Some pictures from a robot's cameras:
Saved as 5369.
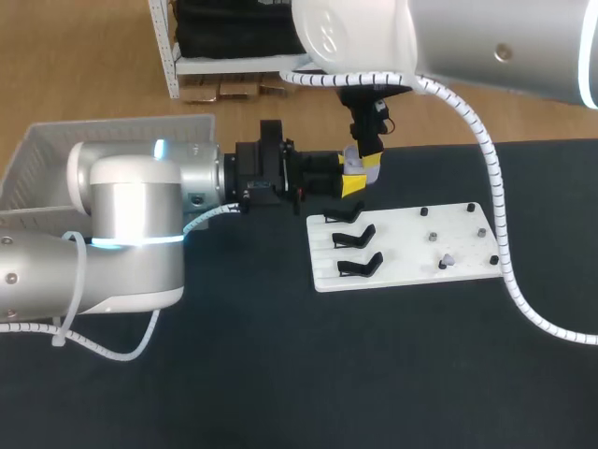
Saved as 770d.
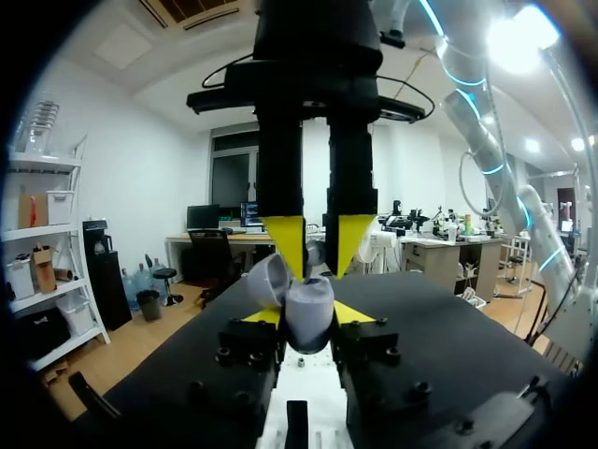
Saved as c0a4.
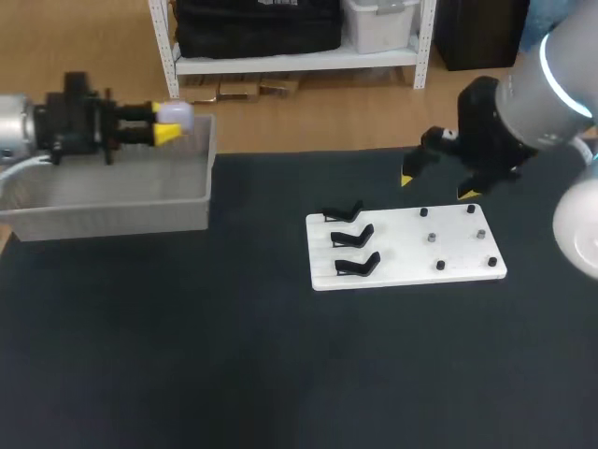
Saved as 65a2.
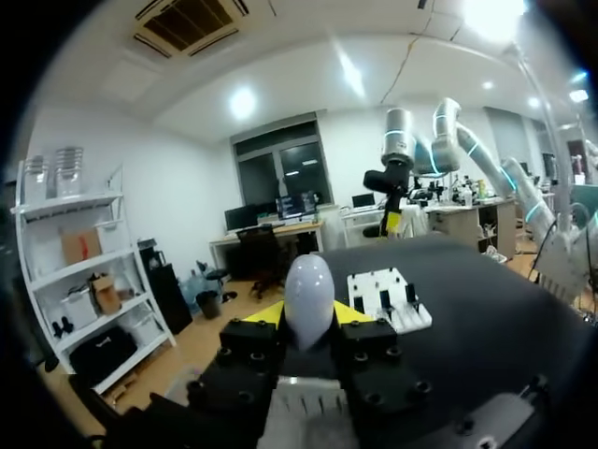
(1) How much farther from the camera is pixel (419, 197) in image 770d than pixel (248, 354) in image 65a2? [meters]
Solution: 2.61m
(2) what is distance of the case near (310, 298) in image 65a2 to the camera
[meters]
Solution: About 0.09m
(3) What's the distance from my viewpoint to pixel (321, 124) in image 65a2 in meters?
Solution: About 3.00m
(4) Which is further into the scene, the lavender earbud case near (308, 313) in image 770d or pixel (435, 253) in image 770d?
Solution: Pixel (435, 253) in image 770d
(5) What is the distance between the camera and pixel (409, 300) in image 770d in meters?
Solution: About 0.45m
